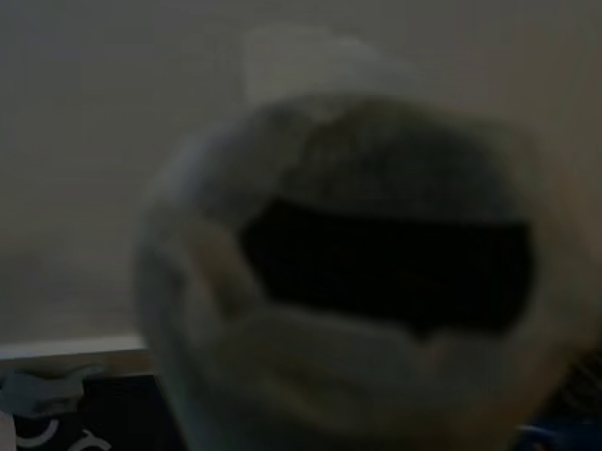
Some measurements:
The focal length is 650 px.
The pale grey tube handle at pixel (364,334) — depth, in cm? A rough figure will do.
approx. 11 centimetres
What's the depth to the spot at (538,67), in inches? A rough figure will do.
approx. 20 inches
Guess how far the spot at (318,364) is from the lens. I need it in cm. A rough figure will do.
approx. 11 centimetres
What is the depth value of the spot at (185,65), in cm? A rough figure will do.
approx. 42 centimetres
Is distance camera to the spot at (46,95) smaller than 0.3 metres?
no
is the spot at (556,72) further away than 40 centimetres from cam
yes
